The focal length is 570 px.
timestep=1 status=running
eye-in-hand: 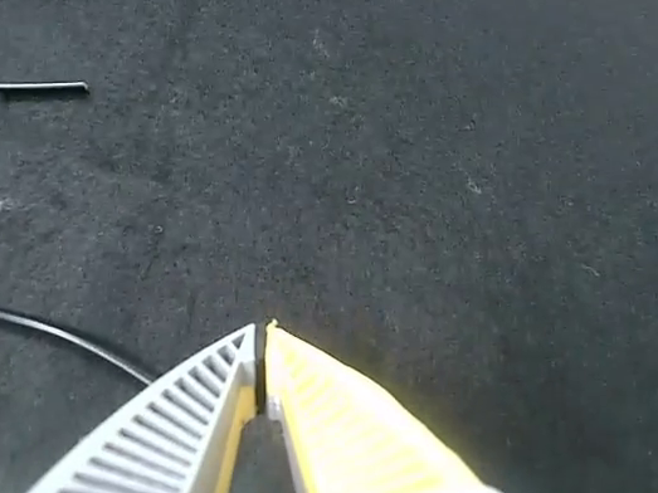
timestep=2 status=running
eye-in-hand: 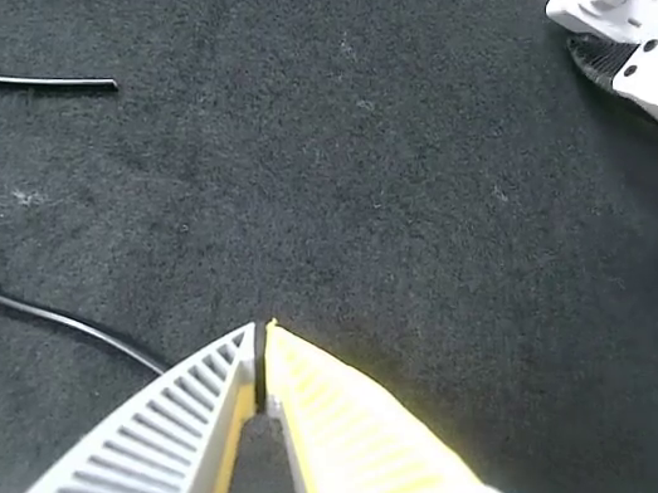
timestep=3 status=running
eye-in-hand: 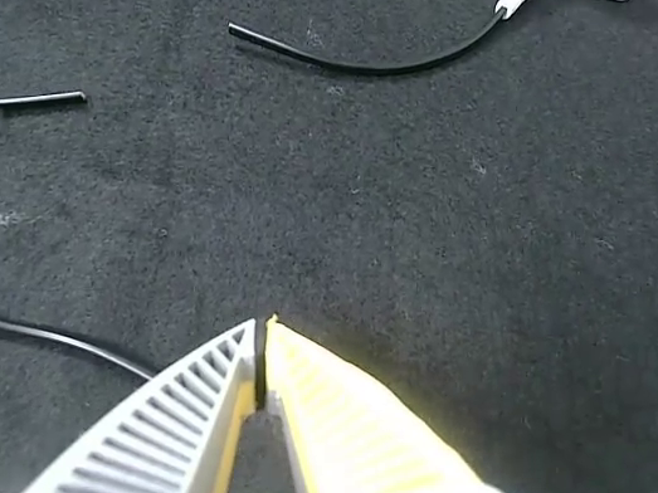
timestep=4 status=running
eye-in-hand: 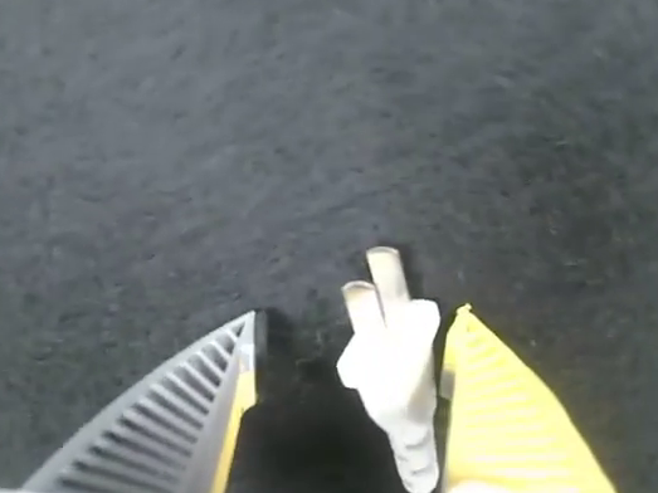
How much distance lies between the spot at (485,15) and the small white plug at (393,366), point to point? 7 centimetres
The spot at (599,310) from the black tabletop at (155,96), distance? 10 centimetres
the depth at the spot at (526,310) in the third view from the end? 20 centimetres
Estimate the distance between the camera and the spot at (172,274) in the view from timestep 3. 18 centimetres
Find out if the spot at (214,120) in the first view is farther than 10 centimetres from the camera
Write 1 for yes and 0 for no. 1
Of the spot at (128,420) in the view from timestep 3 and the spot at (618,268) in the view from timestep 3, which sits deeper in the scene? the spot at (618,268) in the view from timestep 3
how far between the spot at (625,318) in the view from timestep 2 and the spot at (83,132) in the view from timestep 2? 20 centimetres
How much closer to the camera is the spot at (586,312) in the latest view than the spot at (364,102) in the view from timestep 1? 11 centimetres
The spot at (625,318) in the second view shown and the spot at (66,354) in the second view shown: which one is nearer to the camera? the spot at (66,354) in the second view shown
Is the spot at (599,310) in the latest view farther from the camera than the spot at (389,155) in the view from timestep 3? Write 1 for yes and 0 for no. 0
